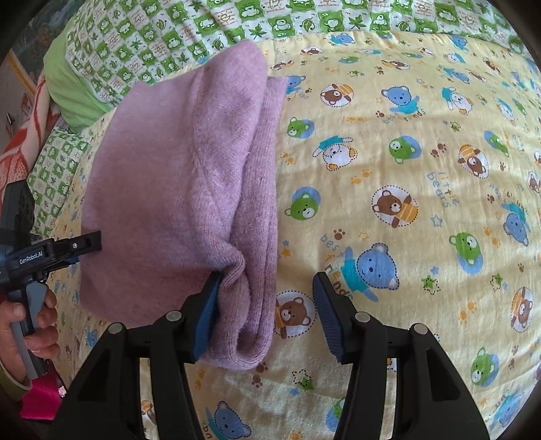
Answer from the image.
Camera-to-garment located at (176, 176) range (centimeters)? 13
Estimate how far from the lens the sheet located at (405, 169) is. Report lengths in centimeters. 12
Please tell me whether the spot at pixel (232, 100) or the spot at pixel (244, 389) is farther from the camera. spot at pixel (232, 100)
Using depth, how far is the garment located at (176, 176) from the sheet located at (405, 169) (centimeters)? 16
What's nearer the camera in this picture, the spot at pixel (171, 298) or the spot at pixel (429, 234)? spot at pixel (429, 234)
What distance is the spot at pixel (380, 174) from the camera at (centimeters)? 13
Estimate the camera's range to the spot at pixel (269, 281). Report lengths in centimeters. 11
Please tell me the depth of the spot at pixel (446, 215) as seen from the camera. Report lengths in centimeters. 10
